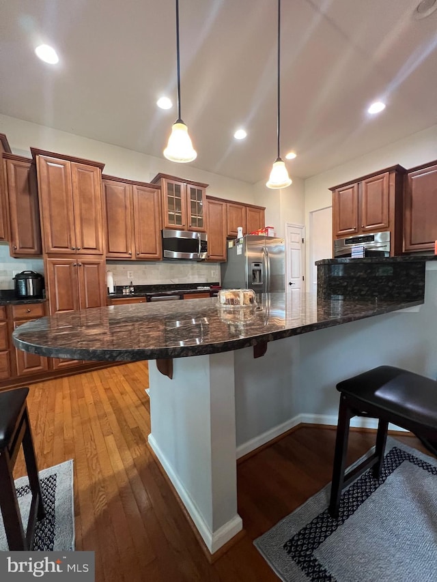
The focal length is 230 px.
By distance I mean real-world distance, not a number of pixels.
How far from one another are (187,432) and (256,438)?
63cm

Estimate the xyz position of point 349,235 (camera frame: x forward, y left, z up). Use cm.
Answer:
(376, -213, 91)

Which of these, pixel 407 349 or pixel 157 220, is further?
pixel 157 220

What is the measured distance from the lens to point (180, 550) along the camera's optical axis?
91 cm

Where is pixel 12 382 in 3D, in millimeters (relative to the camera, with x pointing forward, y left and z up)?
(2420, 2146, -954)

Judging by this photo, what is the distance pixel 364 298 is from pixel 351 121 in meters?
2.89

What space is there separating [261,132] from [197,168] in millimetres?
1443

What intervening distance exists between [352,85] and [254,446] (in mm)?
3501

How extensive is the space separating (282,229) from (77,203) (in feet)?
11.3

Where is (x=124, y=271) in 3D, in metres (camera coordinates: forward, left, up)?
(3.57, 1.44, 0.30)

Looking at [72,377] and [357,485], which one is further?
[72,377]

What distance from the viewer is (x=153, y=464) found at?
52.6 inches

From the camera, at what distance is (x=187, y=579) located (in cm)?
82

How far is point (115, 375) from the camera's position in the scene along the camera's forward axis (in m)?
2.70

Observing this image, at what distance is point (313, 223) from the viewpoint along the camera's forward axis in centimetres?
482

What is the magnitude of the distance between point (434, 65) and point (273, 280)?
300cm

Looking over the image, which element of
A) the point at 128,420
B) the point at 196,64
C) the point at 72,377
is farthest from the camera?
the point at 72,377

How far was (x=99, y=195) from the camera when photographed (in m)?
2.86

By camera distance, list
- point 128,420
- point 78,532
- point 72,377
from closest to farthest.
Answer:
point 78,532
point 128,420
point 72,377

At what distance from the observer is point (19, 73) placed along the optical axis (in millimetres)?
2176

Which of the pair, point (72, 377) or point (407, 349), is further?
point (72, 377)

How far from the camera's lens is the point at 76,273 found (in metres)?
2.75

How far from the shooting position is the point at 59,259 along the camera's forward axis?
8.69ft
